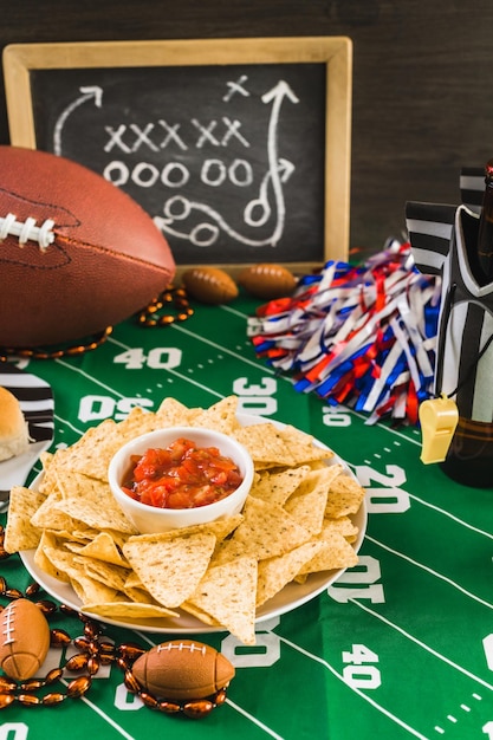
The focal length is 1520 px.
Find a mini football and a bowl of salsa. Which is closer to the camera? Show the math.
Mini football: pixel (182, 670), depth ≈ 100.9 cm
Bowl of salsa: pixel (180, 478), depth ≈ 112.0 cm
Comparison: 100.9 < 112.0
Closer to the camera: mini football
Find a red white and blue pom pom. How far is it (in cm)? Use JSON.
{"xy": [357, 333], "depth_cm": 142.7}
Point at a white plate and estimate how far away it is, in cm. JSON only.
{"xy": [190, 622], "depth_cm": 104.8}
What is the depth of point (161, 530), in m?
1.098
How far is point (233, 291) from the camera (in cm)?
160.2
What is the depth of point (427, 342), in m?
1.395
